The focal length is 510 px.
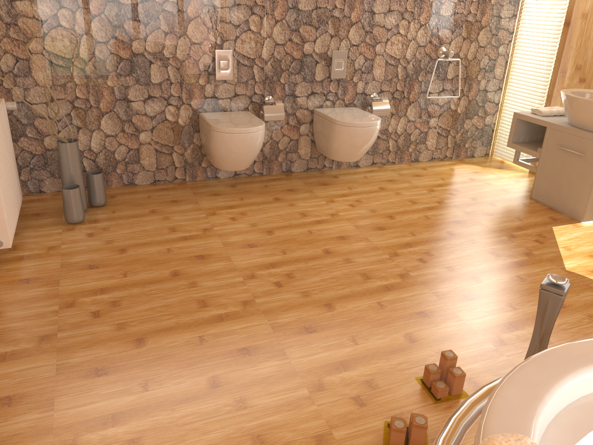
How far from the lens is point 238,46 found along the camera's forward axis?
3534mm

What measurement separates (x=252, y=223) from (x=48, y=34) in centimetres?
167

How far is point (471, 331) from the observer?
7.26ft

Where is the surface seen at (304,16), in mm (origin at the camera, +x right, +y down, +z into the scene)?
(55, -1452, 3621)

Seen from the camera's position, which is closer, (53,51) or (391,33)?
(53,51)

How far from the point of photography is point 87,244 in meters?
2.80

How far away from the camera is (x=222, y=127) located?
3250 millimetres

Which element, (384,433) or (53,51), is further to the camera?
(53,51)

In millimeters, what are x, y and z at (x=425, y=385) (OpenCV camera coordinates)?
(476, 597, 1888)

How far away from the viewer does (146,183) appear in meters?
3.67

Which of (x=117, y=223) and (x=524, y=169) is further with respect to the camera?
(x=524, y=169)

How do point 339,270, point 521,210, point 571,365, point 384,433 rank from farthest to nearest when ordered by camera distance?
point 521,210 > point 339,270 > point 384,433 > point 571,365

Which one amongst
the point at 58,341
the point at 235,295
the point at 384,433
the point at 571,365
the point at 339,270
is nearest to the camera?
the point at 571,365

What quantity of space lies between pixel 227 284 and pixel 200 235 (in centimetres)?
58

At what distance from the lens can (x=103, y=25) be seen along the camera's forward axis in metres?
3.18

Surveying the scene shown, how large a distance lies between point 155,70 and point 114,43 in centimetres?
29

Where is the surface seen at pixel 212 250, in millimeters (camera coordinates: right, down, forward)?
(-460, 153, 2802)

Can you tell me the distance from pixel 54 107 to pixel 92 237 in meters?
0.98

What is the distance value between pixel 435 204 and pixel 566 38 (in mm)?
1715

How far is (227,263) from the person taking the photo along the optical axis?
267cm

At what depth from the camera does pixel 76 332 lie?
2084 millimetres

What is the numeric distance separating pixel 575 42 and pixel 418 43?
1.15 metres

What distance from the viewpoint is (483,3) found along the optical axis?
4.11 m
